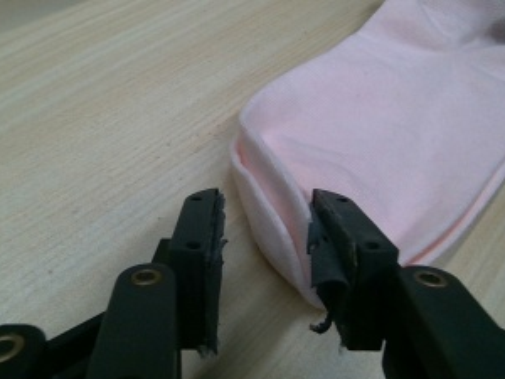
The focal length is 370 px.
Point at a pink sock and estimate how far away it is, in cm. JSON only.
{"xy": [398, 123], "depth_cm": 13.7}
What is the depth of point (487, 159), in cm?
13.8
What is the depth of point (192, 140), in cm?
13.1
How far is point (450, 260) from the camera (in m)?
0.12
